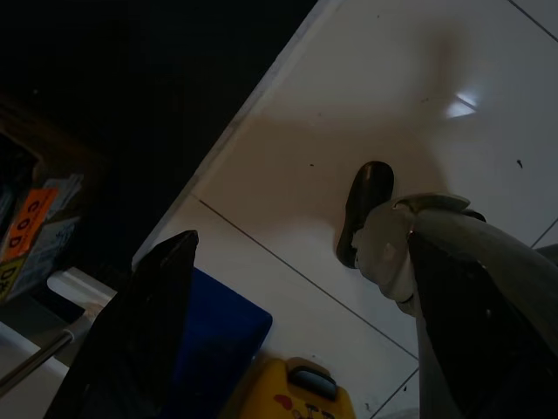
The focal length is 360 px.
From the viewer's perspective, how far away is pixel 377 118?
22.96 inches

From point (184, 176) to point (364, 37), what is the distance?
374 millimetres

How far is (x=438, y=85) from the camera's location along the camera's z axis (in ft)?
1.876

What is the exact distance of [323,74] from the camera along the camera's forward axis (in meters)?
0.574

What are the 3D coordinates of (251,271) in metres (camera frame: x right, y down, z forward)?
(-0.054, 0.116, 0.640)

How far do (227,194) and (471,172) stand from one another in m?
0.417

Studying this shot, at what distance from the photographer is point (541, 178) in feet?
1.951

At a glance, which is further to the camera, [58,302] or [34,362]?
[58,302]

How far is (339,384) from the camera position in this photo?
0.685m

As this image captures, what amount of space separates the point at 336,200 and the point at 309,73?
0.704 feet

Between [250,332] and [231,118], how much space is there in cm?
38.5

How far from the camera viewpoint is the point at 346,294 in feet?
2.110

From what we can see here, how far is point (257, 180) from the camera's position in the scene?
1.995ft

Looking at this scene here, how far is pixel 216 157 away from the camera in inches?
23.74

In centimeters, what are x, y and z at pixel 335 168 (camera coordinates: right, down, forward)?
(9.2, -6.6, 60.1)

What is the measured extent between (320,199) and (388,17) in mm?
310

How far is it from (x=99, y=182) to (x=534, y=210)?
2.479 feet

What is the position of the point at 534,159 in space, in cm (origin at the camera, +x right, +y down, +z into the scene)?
(42.8, -8.1, 59.0)

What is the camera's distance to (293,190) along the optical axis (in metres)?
0.611

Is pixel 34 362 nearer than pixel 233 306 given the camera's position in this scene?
Yes
